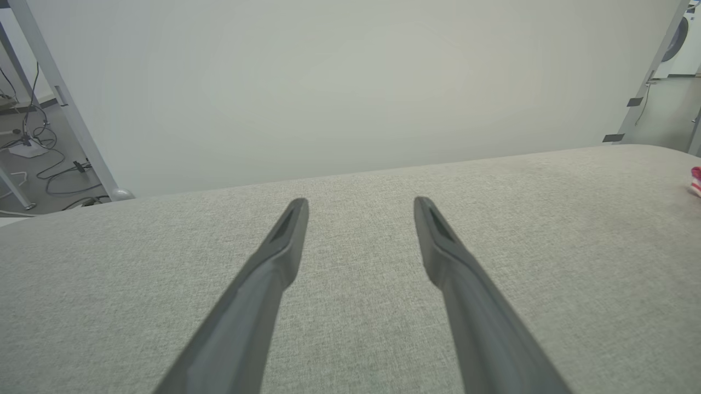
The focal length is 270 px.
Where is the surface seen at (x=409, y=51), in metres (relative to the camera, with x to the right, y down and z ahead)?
(0.107, -0.245, 0.474)

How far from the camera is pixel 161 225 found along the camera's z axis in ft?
0.848

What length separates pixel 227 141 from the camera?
51.9cm

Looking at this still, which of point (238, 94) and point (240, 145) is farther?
point (240, 145)

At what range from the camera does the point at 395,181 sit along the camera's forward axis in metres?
0.324

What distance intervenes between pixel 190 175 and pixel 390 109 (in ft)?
1.412

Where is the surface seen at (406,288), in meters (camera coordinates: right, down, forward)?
(0.039, 0.071, 0.187)

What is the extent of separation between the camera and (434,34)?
46.4cm

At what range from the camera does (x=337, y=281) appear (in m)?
0.193

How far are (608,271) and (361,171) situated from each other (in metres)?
0.445

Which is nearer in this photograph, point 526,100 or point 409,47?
point 409,47

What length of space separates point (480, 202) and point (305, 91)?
0.358 meters

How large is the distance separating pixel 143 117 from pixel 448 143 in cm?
60.4

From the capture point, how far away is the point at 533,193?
29.0 cm

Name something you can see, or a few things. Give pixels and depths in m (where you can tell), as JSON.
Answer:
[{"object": "pale wall", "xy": [351, 82], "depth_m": 0.490}, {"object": "garment", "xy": [695, 181]}]

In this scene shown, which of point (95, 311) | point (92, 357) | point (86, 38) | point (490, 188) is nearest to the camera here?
point (92, 357)

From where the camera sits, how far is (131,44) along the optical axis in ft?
1.349

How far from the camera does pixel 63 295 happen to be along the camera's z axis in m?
0.187
